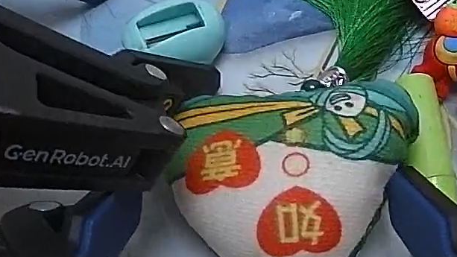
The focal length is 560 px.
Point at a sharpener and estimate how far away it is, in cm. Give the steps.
Position in the image: (173, 32)
Opposite edges: (129, 20), (225, 35)
Apparent size = √((225 − 129)² + (35 − 20)²) = 97 px
True size ≈ 3.6 cm
Distance = focal length × true size / apparent size = 560 × 3.6 / 97 = 20.8 cm
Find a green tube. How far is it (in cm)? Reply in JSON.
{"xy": [432, 136], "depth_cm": 18.2}
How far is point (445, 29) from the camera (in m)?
0.20
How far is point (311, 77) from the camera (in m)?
0.21
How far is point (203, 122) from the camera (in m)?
0.16
